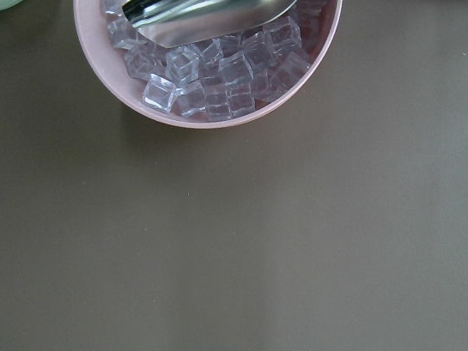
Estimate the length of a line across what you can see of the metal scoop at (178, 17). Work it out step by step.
Physical span: about 12.6 cm
Edge pixels: (126, 17), (276, 17)
Span in the image = 276 - 126 = 150 px
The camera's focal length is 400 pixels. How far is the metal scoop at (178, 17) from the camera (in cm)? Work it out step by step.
Distance from the camera = focal length * physical span / span in the image = 400 * 12.6 / 150 = 33.6 cm
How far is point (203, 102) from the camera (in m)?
0.343
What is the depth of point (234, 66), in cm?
33.6
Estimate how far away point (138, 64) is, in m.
0.344
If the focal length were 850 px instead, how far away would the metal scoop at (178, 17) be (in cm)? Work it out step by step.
Distance from the camera = focal length * physical span / span in the image = 850 * 12.6 / 150 = 71.4 cm
